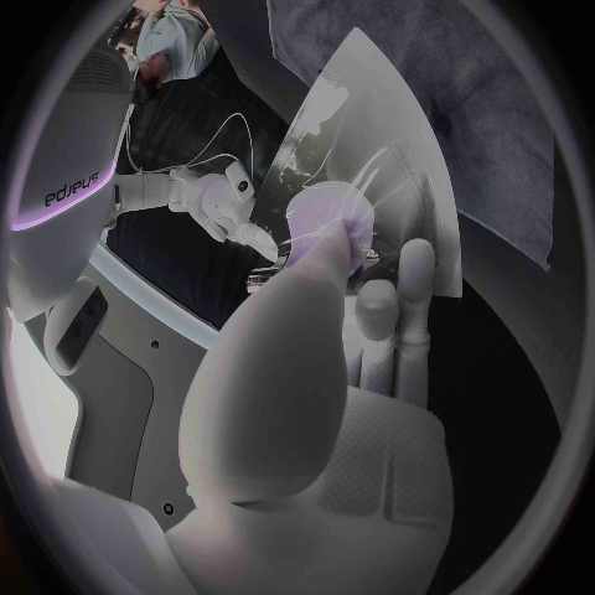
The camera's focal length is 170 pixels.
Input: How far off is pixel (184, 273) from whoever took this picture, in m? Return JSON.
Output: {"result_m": 1.35}
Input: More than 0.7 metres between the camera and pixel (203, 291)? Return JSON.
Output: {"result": true}
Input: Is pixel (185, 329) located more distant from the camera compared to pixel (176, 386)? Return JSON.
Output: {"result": true}
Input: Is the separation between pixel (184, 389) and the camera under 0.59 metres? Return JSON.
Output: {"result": false}
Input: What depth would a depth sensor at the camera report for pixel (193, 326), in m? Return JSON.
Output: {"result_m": 1.51}
